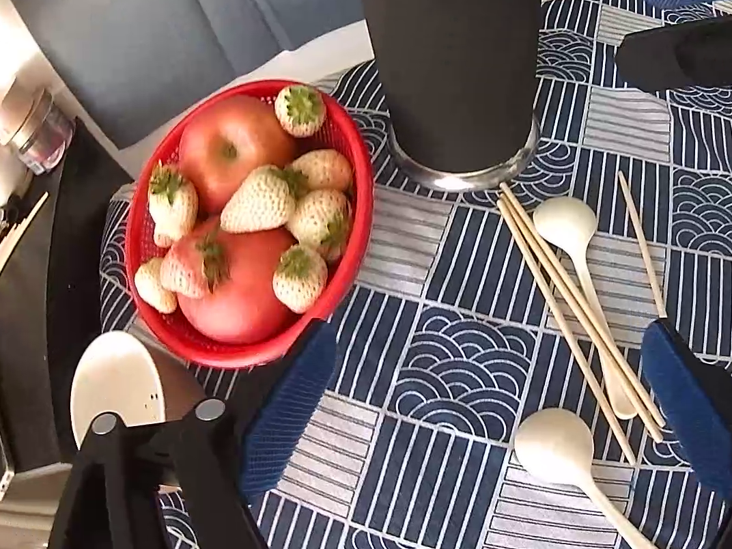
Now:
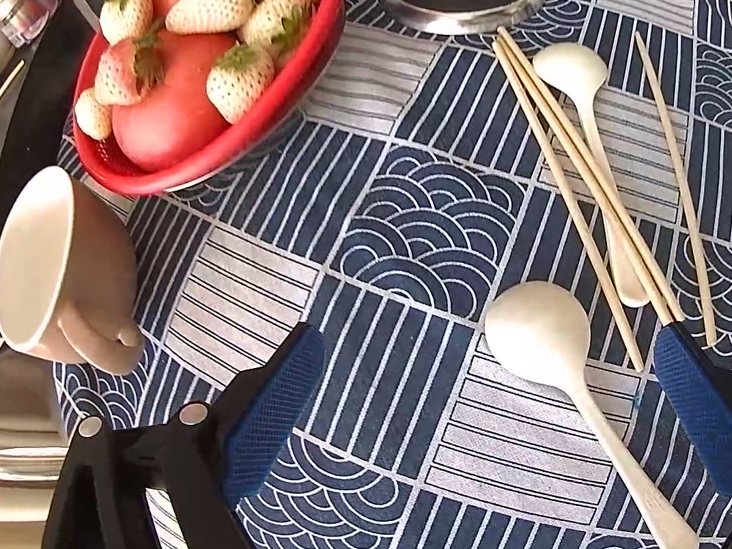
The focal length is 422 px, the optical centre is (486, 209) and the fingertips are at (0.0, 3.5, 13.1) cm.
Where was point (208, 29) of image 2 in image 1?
[260, 229]
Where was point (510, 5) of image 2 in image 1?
[509, 160]
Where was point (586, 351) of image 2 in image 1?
[591, 454]
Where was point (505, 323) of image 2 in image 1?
[528, 440]
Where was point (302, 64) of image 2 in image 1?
[351, 263]
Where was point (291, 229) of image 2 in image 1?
[350, 379]
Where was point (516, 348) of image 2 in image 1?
[538, 458]
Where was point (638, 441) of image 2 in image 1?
[635, 513]
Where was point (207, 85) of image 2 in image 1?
[275, 288]
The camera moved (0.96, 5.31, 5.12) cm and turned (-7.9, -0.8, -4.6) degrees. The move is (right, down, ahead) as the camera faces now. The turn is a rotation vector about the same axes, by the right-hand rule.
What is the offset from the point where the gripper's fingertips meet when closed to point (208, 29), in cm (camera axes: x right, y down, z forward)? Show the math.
Same point in image 1: (260, 229)
Lens distortion: too large to triangulate
Depth ≈ 14.2 cm
Right of the camera ≈ -12.2 cm
Down from the camera ≈ -7.9 cm
From the fingertips = (right, down, depth) − fingertips = (-12.2, -7.9, 14.2) − (0.0, 3.5, 13.1) = (-12.2, -11.4, 1.1) cm
Is that point where the fingertips would close? no
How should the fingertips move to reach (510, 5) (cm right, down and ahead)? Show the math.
Same point in image 1: (509, 160)
Lens distortion: too large to triangulate
Depth ≈ 24.0 cm
Right of the camera ≈ 1.5 cm
Down from the camera ≈ -12.7 cm
From the fingertips = (right, down, depth) − fingertips = (1.5, -12.7, 24.0) − (0.0, 3.5, 13.1) = (1.5, -16.2, 10.9) cm
Is that point where the fingertips would close? no
